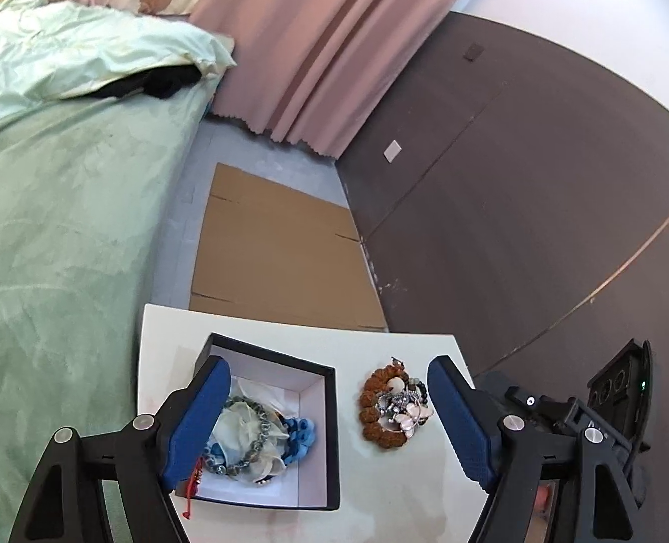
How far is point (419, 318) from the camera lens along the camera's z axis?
989mm

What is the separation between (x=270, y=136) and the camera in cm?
144.9

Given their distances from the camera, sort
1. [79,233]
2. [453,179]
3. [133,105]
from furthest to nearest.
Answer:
[453,179] > [133,105] > [79,233]

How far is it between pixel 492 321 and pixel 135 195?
2.752ft

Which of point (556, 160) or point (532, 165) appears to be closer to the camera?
point (556, 160)

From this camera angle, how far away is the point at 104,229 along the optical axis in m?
0.252

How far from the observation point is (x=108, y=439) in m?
0.060

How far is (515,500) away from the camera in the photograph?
0.045 metres

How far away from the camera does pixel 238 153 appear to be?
4.268 ft

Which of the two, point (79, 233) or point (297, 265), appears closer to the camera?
point (79, 233)

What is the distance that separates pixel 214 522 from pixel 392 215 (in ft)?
3.914

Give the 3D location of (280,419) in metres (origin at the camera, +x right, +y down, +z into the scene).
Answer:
(-0.043, 0.119, 0.227)

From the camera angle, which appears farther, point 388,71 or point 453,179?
point 388,71

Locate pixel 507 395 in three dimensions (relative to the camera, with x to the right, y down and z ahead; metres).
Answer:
(0.120, 0.085, 0.177)

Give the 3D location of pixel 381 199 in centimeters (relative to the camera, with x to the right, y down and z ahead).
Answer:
(20.5, -31.3, 131.7)

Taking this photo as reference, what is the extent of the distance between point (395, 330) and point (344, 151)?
110.1 centimetres

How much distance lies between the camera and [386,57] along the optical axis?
121.9 cm

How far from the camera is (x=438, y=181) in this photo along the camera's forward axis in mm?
1046

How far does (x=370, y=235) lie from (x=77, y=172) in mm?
1159

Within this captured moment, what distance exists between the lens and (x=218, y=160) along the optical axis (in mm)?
1195

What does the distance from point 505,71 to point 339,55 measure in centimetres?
75.5

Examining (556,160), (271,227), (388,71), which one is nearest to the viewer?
(556,160)

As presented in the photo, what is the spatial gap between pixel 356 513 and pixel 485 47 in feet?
4.819
